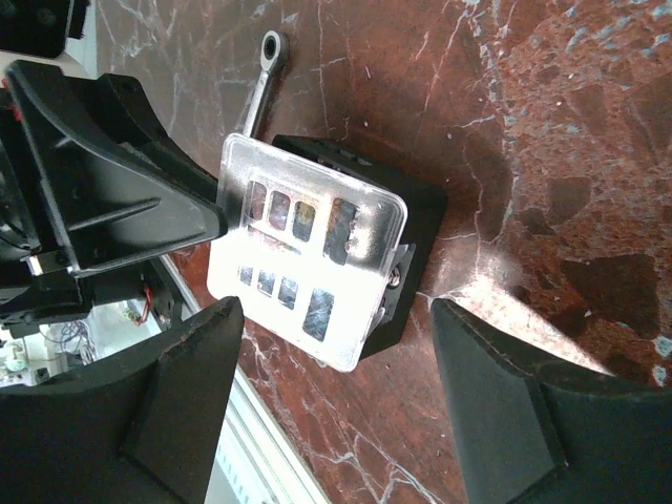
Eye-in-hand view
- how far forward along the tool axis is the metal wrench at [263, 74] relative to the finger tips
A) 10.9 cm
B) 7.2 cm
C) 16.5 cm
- C
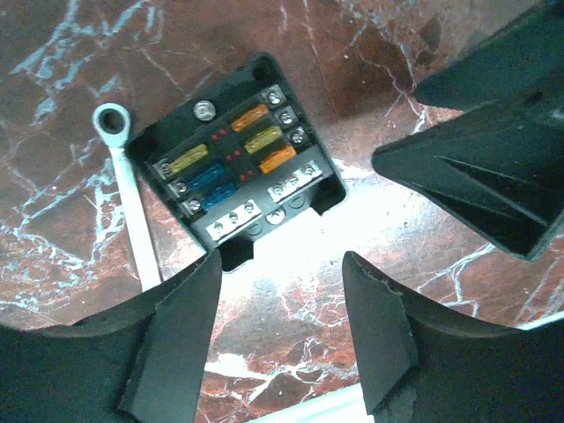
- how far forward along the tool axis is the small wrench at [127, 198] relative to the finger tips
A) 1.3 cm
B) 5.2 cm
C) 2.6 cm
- B
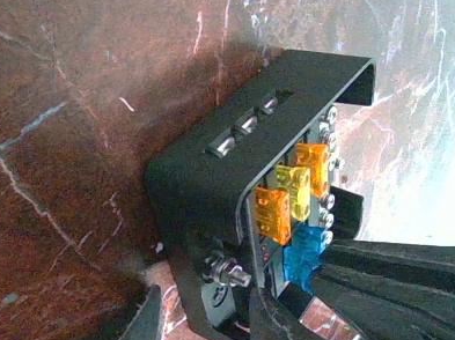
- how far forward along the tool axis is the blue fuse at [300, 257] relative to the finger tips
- 1.7 cm
